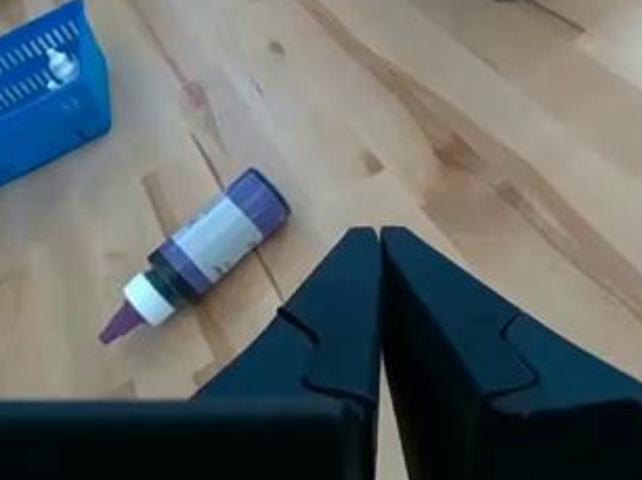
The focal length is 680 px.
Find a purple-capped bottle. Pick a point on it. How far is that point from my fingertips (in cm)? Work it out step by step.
Where the fingertips would meet: pixel (396, 267), depth: about 10.9 cm
Purple-capped bottle: pixel (242, 216), depth: about 36.1 cm
Ahead = object depth - fingertip depth = 36.1 - 10.9 = 25.2 cm
Right of the fingertips: about -5.7 cm
Down from the fingertips: about 1.6 cm
Distance = sqrt(ahead^2 + right^2 + down^2) = sqrt(25.2^2 + (-5.7)^2 + 1.6^2) = 25.9 cm
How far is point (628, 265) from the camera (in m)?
0.30
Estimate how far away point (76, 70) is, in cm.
49.3
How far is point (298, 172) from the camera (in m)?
0.41
